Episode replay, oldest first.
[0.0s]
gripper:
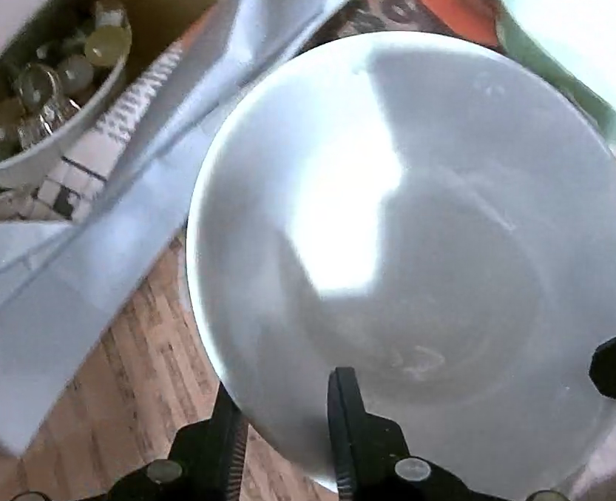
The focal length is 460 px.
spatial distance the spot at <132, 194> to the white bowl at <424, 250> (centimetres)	11.4
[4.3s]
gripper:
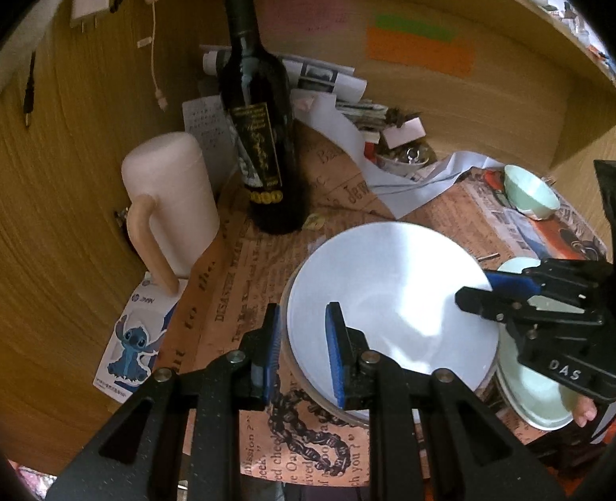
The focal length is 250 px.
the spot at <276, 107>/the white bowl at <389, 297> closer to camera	white bowl at <389, 297>
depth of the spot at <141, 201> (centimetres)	15.6
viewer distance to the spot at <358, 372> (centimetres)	7.5
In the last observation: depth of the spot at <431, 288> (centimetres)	16.7
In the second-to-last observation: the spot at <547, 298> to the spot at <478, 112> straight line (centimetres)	7.1
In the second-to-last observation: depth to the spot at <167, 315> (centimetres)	15.6
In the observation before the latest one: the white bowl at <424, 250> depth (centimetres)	16.1
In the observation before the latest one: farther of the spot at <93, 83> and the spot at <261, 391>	spot at <93, 83>
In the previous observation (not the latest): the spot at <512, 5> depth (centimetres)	20.0
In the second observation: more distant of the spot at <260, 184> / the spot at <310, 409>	spot at <260, 184>
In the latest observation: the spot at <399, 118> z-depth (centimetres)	33.0
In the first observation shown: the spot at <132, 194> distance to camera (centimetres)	17.0
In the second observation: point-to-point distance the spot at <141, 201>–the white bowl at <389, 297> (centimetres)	20.2
